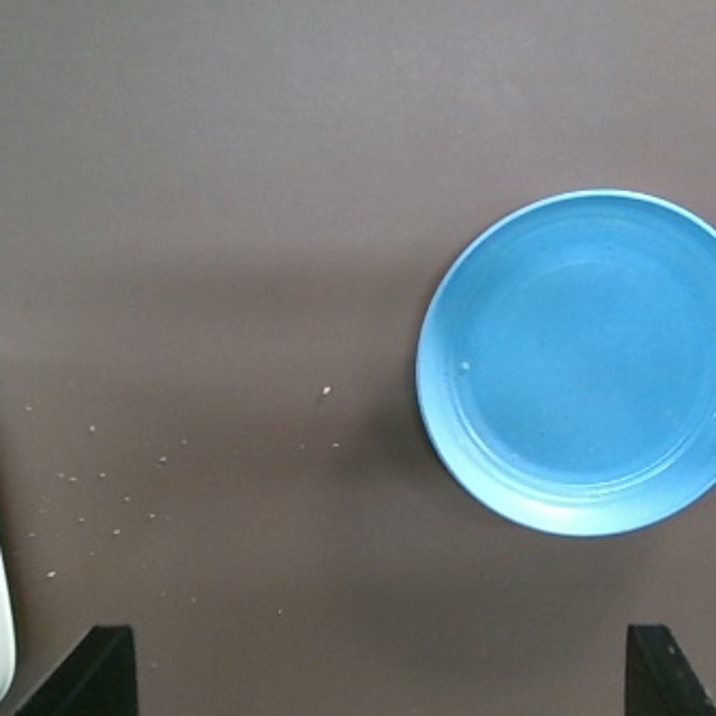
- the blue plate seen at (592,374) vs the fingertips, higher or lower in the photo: higher
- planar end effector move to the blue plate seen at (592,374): 0.100m right and 0.008m up
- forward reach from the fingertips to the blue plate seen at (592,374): 0.318m
